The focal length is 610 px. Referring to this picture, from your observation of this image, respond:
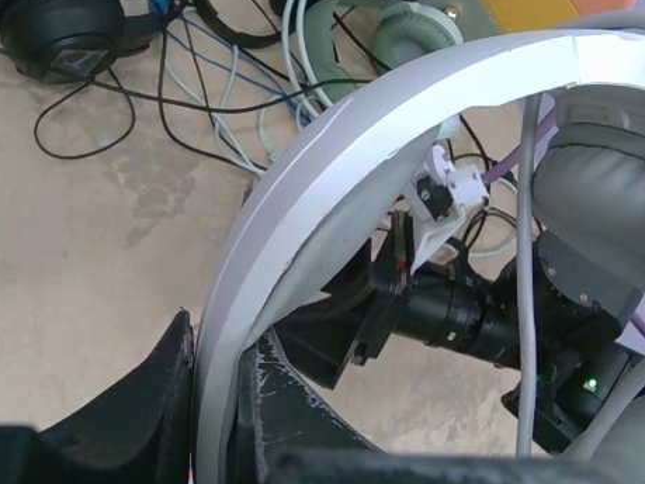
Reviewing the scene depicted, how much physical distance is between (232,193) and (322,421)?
1.694 ft

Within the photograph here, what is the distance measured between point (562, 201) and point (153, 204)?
43.9 centimetres

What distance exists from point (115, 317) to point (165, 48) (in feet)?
0.863

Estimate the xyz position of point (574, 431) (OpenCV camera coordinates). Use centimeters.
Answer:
(15.3, 11.6, 39.1)

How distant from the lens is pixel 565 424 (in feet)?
1.284

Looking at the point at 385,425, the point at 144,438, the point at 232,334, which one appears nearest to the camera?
the point at 144,438

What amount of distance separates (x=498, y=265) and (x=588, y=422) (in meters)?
0.386

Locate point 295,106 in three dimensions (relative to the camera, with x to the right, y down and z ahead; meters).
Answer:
(-0.030, -0.144, 0.638)

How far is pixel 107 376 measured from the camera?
0.488 m

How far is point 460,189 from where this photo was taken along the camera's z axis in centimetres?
36.9

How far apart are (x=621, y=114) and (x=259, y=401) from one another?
10.2cm

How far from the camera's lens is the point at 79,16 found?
43.3 centimetres

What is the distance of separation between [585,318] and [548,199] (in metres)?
0.230

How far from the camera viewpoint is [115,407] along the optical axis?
0.278ft

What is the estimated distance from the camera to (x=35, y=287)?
18.49 inches

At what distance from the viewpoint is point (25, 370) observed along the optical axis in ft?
1.493

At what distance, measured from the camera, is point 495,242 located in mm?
770

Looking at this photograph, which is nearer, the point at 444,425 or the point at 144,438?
the point at 144,438

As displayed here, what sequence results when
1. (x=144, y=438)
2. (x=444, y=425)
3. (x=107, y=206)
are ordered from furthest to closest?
1. (x=444, y=425)
2. (x=107, y=206)
3. (x=144, y=438)

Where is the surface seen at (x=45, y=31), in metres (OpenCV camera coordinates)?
(-0.208, -0.158, 0.428)

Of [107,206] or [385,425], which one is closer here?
[107,206]

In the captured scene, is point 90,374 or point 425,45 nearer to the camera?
point 90,374

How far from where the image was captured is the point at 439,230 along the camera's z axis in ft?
1.241
